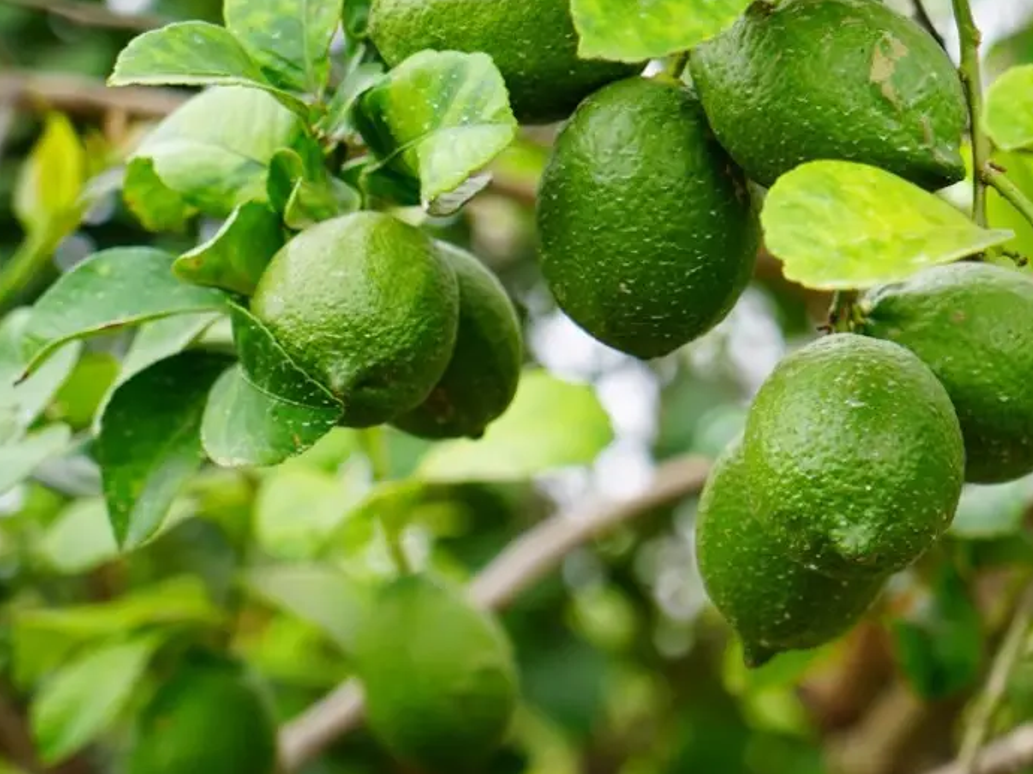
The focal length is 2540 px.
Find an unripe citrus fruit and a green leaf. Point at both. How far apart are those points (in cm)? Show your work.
Unripe citrus fruit: at (645, 218), depth ~ 58.8 cm
Green leaf: at (861, 227), depth ~ 54.1 cm
Gap in the image plane ~ 4.9 cm
Depth gap = 58.8 - 54.1 = 4.7 cm
Distance = sqrt(gap in the image plane**2 + depth gap**2) = sqrt(4.9**2 + 4.7**2) = 6.8 cm
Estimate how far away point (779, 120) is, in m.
0.572
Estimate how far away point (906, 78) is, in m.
0.573
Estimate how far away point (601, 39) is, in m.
0.530
